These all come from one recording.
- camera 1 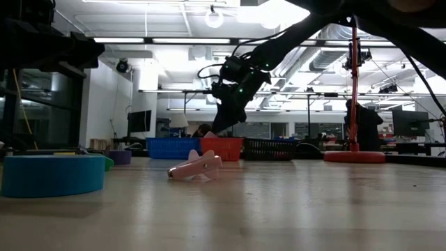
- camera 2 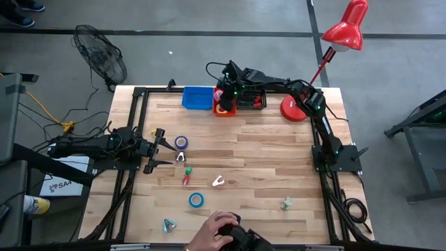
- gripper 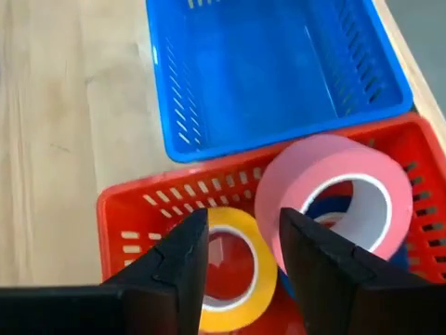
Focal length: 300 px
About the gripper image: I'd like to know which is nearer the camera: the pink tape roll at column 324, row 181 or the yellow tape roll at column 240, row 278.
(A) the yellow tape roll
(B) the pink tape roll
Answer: B
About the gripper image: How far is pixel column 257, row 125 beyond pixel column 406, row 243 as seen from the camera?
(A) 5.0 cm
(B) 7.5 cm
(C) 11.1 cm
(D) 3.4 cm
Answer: A
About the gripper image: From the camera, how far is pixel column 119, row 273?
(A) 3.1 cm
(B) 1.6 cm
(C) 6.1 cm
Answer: C
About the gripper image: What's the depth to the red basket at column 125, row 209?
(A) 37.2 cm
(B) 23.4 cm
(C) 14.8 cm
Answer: C
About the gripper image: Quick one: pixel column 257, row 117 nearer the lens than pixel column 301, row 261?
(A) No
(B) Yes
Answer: A
